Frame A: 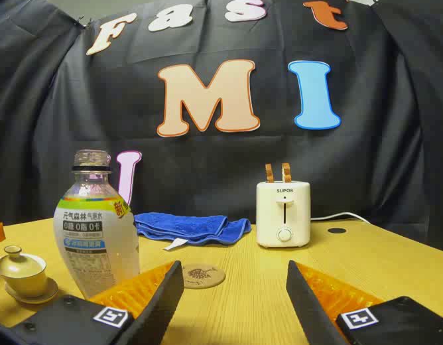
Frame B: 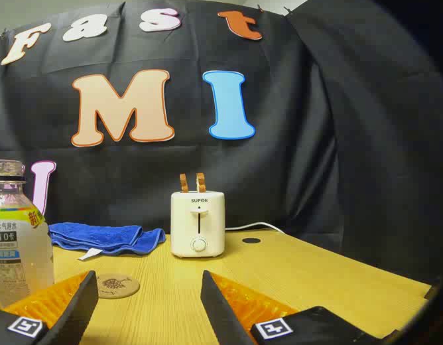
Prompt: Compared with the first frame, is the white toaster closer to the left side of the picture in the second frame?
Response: yes

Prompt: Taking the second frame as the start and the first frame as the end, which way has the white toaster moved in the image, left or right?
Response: right

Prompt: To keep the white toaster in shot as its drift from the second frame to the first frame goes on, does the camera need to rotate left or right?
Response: right

